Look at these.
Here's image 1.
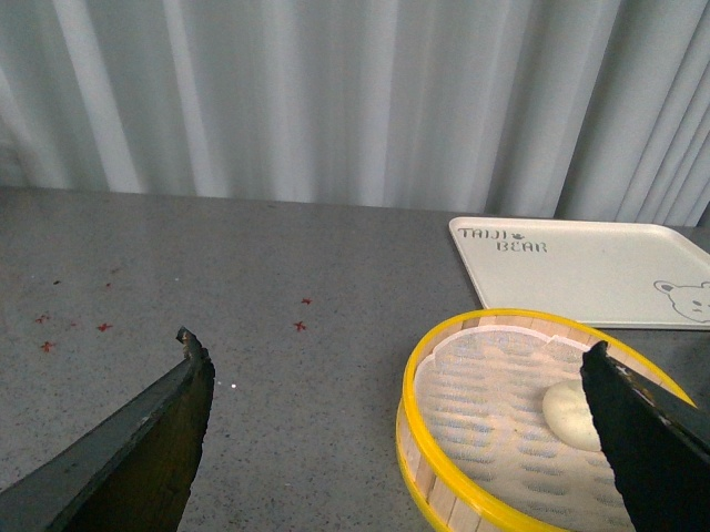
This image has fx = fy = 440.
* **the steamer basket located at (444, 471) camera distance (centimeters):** 28
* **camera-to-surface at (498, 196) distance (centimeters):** 78
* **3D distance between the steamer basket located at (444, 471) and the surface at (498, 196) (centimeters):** 60
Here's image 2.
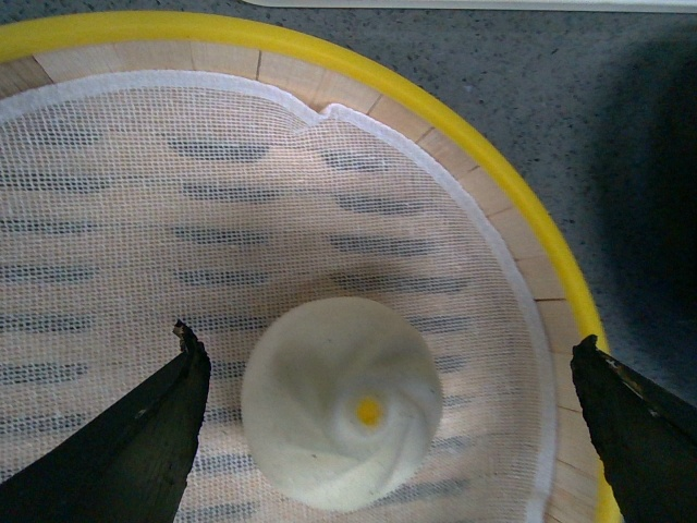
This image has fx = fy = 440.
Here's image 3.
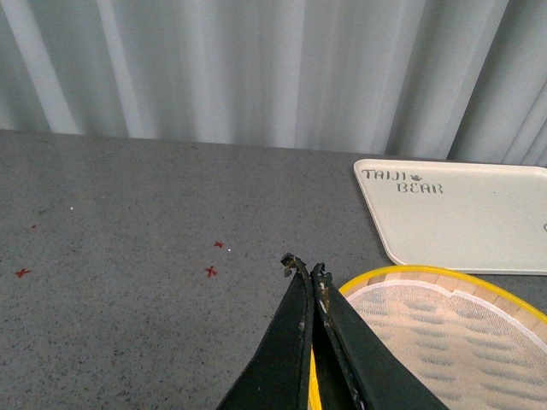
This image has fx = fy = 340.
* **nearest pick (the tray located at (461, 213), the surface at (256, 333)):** surface at (256, 333)
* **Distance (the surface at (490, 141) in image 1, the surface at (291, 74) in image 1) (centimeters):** 32
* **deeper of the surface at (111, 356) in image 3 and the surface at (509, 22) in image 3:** surface at (509, 22) in image 3
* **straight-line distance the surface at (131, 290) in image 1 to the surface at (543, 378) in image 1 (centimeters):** 46
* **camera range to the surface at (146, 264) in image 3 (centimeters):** 40
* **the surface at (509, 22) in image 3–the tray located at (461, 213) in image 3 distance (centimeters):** 31
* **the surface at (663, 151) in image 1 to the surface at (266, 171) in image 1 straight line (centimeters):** 64
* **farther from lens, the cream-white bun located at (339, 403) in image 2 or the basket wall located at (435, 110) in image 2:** basket wall
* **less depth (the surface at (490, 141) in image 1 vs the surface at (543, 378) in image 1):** surface at (543, 378) in image 1
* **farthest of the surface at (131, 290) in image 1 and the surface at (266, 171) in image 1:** surface at (266, 171) in image 1
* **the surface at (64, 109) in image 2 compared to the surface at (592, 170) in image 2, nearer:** surface at (64, 109) in image 2
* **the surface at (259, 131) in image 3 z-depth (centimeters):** 67
